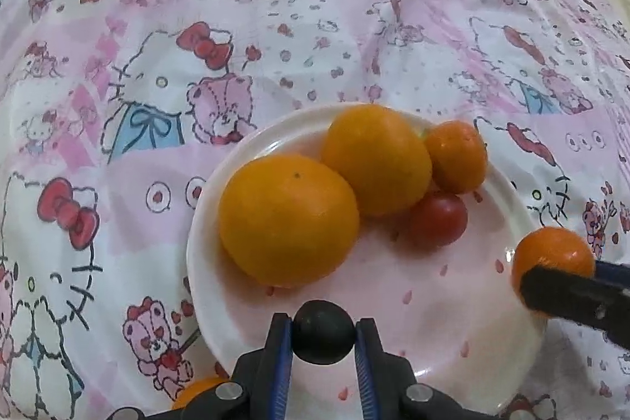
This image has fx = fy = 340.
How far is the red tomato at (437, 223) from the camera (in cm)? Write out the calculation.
Actual span ≈ 3.1 cm
Opposite edges: (437, 192), (437, 247)
Apparent span = 247 - 192 = 55 px
Distance from the camera = focal length × actual span / apparent span = 340 × 3.1 / 55 = 19.2 cm
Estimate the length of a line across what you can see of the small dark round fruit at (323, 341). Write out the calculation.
Actual span ≈ 2.3 cm
Opposite edges: (323, 301), (323, 365)
Apparent span = 365 - 301 = 64 px
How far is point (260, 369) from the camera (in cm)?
8.8
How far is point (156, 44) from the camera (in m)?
0.213
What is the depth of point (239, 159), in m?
0.177
